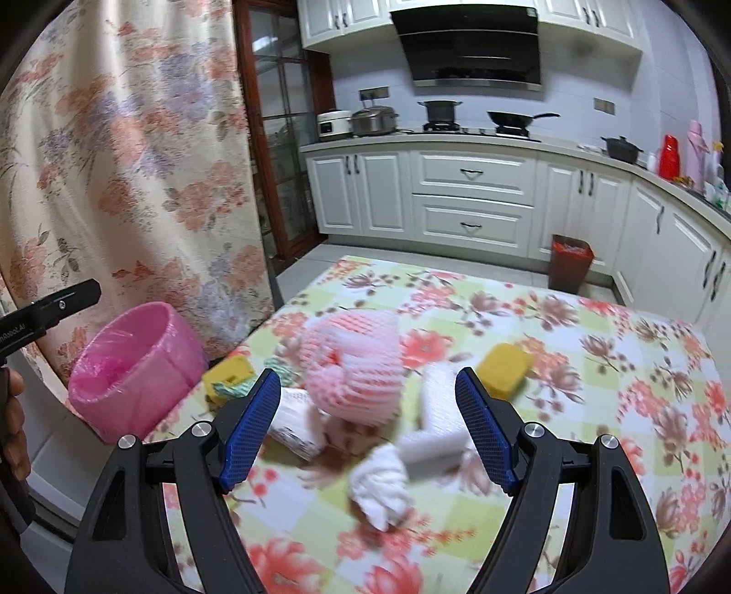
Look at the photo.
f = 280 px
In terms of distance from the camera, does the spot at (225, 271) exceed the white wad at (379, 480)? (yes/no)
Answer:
Yes
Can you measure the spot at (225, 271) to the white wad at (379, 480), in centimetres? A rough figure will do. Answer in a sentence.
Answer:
Measured in 3D, the distance from the spot at (225, 271) to the white wad at (379, 480) is 61 centimetres.
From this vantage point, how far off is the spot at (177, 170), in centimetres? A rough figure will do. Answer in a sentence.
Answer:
Looking through the camera, the spot at (177, 170) is about 44 centimetres away.
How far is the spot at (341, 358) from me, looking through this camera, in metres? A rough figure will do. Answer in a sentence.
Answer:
Measured from the camera, the spot at (341, 358) is 0.24 metres away.
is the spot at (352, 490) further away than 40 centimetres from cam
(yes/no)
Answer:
No
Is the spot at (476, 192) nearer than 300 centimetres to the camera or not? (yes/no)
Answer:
Yes
